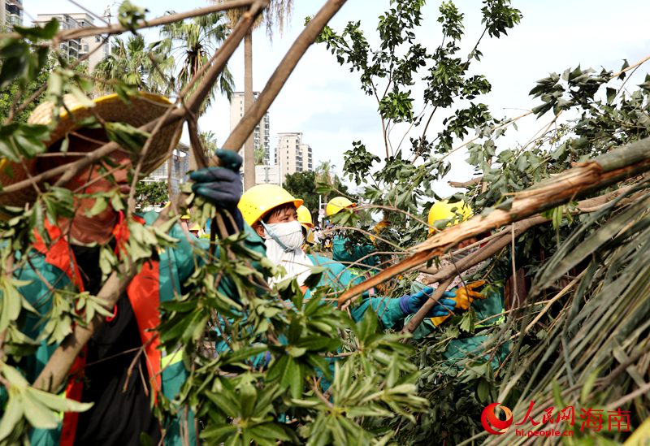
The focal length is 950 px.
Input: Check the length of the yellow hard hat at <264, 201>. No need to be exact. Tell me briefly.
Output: close to 1 foot
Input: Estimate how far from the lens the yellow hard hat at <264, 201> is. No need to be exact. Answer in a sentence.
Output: The yellow hard hat at <264, 201> sits about 14 feet away.
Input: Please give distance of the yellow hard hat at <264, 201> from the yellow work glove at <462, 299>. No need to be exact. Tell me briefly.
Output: 4 feet
